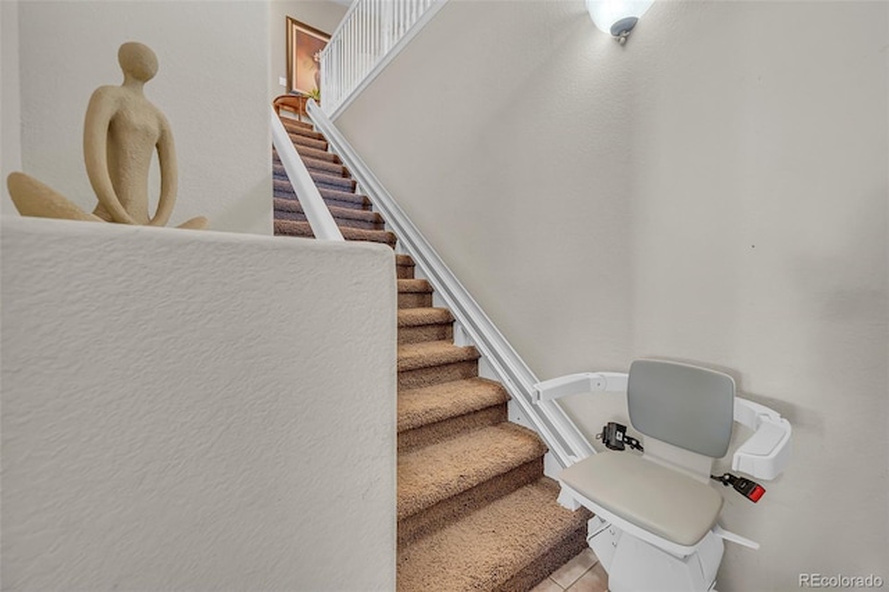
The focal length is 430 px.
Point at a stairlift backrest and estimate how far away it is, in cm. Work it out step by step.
Location: (682, 406)
Edge pixels: (629, 380), (731, 430)
Size in pixels = √((731 - 629)² + (430 - 380)²) = 114 px
Real size ≈ 34.9 cm
Depth = focal length · real size / size in pixels = 430 · 34.9 / 114 = 131.6 cm
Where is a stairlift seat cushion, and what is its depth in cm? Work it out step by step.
Location: (646, 495)
Edge pixels: (568, 467), (716, 520)
Size in pixels = √((716 - 568)² + (520 - 467)²) = 157 px
Real size ≈ 43.3 cm
Depth = focal length · real size / size in pixels = 430 · 43.3 / 157 = 118.6 cm
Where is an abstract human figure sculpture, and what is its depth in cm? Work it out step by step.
Location: (117, 154)
Edge pixels: (82, 218), (156, 57)
Size in pixels = √((156 - 82)² + (218 - 57)²) = 177 px
Real size ≈ 36.4 cm
Depth = focal length · real size / size in pixels = 430 · 36.4 / 177 = 88.4 cm
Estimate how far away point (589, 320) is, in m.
1.660
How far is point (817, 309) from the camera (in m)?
1.150
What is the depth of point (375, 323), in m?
0.841
